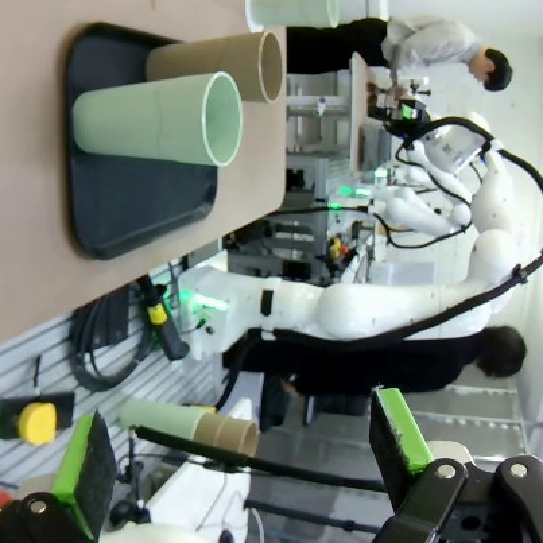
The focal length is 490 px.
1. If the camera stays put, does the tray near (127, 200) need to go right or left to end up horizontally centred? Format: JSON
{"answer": "right"}
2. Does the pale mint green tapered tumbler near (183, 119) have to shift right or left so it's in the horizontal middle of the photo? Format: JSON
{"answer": "right"}
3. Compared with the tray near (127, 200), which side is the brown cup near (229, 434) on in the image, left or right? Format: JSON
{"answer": "right"}
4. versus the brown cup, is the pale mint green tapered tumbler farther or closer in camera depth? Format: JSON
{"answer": "closer"}
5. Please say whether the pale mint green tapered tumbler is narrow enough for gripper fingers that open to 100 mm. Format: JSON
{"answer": true}
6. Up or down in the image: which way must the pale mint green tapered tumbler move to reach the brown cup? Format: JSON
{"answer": "down"}
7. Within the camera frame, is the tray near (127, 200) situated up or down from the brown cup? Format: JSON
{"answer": "up"}
